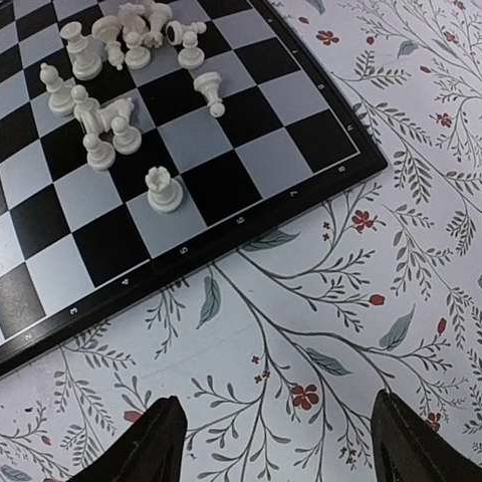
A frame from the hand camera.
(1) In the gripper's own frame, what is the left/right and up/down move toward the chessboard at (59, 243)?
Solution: 11 cm to the left and 2 cm up.
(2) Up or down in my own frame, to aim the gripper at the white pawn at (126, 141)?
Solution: Up.
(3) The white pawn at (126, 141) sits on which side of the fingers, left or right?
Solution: Left.
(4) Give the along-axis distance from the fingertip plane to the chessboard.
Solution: Approximately 8 cm.
